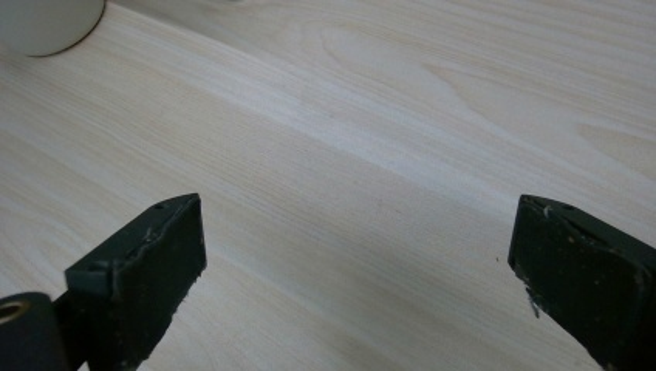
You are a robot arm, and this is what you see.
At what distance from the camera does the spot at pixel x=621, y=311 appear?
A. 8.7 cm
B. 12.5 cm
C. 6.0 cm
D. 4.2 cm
C
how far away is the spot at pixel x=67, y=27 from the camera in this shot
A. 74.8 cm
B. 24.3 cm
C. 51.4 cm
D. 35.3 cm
B
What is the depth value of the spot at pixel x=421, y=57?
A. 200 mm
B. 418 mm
A
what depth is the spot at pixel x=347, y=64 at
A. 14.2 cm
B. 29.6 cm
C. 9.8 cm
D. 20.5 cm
D
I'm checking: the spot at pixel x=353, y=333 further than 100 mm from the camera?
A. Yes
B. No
A
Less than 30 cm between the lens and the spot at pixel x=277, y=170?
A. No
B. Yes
B
